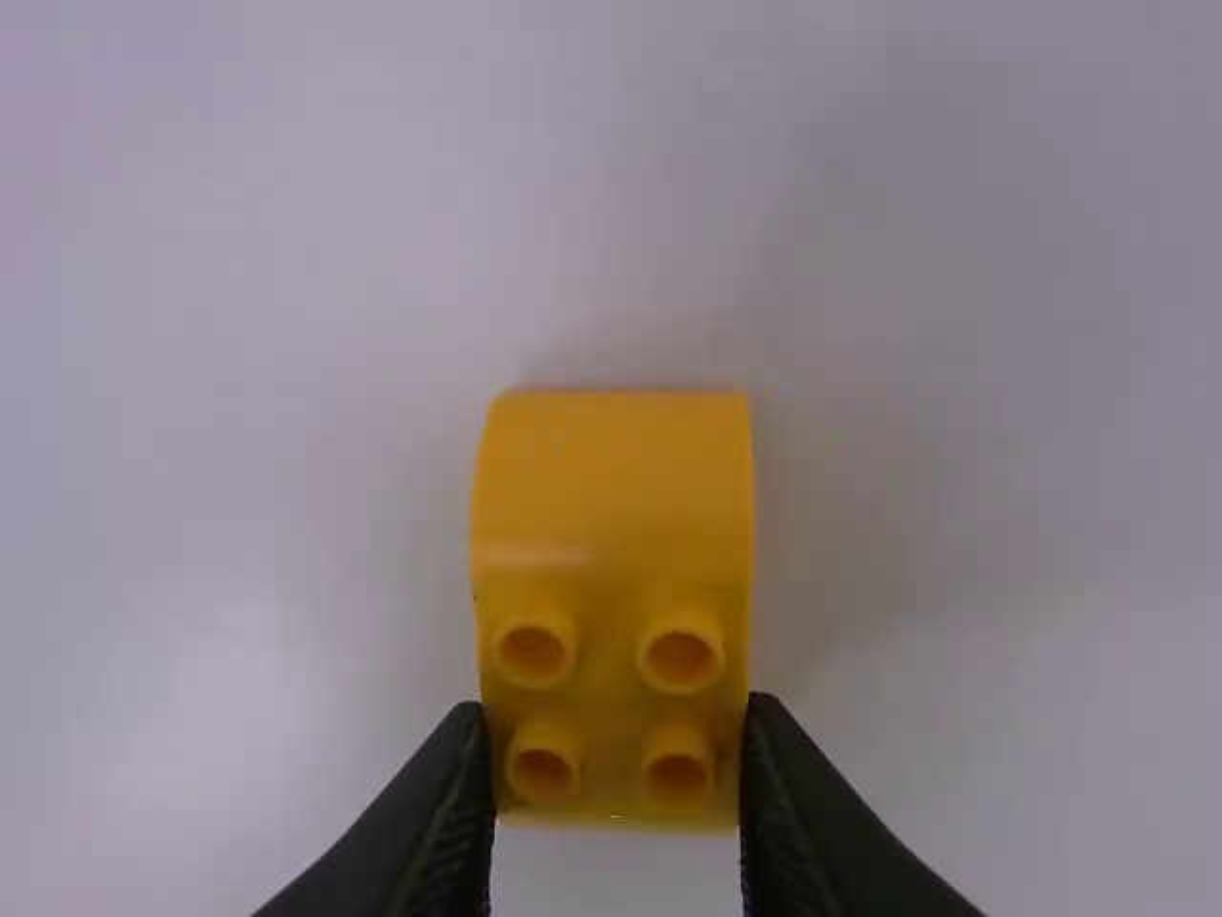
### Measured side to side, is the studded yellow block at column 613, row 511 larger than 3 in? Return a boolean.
false

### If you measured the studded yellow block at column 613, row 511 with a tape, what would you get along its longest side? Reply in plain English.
The real-world length of the studded yellow block at column 613, row 511 comes to approximately 5.2 cm.

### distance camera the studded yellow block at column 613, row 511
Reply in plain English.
In this image, the depth of the studded yellow block at column 613, row 511 is roughly 8.1 cm.

